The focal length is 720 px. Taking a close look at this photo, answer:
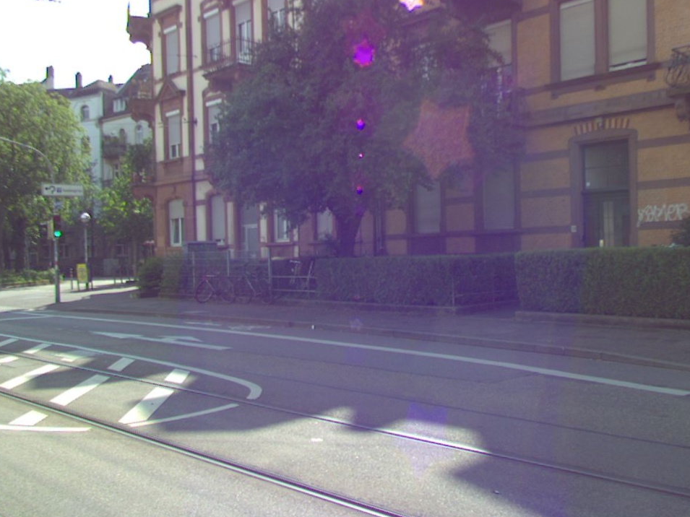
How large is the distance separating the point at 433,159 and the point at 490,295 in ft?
10.3

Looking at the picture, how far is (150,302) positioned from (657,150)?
16.3 m

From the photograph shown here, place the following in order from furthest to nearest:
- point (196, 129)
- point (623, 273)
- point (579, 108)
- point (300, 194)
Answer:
point (196, 129) > point (579, 108) > point (300, 194) > point (623, 273)

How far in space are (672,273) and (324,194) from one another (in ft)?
27.4

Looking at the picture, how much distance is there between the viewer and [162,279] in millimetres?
24299

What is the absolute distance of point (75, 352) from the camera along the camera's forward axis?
11.7 metres

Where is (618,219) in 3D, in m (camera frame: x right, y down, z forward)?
(6.78, -0.94, 17.76)

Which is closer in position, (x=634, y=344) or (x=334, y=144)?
(x=634, y=344)

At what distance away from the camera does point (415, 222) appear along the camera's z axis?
2224cm

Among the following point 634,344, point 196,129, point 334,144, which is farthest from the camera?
point 196,129

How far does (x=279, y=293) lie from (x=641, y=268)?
10178mm

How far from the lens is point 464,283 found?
589 inches

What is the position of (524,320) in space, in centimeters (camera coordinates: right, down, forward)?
(334, 112, 1331)

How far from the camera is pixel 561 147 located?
18591 millimetres

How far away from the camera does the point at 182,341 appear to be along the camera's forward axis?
13041mm

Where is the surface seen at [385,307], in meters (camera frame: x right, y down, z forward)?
(0.91, 1.07, 16.09)

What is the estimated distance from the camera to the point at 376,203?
19057 mm

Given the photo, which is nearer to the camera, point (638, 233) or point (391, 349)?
point (391, 349)

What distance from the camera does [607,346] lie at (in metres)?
10.1

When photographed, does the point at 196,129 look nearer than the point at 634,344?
No

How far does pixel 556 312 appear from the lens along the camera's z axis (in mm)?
12971

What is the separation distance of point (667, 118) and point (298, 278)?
10.0 metres

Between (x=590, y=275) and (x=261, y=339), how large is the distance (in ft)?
19.1
